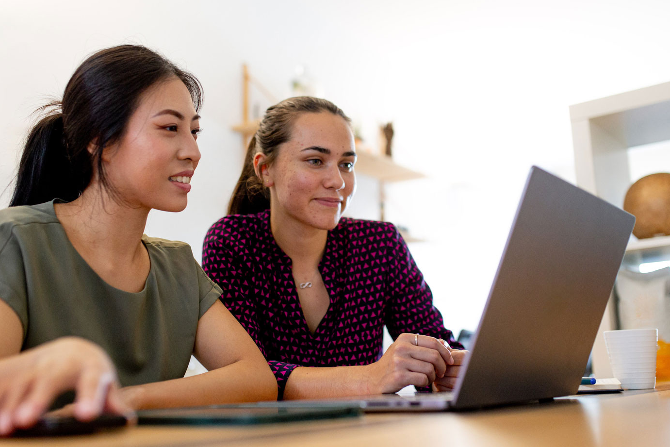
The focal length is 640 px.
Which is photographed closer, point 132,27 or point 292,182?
point 292,182

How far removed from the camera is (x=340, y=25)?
4426mm

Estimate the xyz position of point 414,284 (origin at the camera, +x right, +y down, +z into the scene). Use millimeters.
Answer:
(203, 155, 1638)

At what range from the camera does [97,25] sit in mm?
2670

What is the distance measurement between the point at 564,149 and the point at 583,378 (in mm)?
5993

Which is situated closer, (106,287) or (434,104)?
(106,287)

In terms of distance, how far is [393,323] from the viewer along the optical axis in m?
1.62

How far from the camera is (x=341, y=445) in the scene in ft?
1.13

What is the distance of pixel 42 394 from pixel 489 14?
4228mm

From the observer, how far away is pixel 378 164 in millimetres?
4148

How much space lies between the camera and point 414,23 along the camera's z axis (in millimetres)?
4359

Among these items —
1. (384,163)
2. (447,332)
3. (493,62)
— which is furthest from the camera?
(493,62)

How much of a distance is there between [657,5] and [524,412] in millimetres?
4255

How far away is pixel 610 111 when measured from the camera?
1.91 metres

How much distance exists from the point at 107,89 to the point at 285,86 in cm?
277

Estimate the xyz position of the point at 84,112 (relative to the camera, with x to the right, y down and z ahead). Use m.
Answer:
(-0.42, -0.18, 1.08)

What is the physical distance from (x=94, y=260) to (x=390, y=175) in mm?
3588

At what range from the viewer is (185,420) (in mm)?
444

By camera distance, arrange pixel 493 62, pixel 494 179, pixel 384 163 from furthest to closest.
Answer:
pixel 494 179 → pixel 493 62 → pixel 384 163

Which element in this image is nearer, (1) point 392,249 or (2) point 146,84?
(2) point 146,84

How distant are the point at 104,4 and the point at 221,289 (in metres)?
1.92

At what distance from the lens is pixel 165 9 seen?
118 inches

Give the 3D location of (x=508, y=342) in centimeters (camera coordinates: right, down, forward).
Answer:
(17, 11, 61)
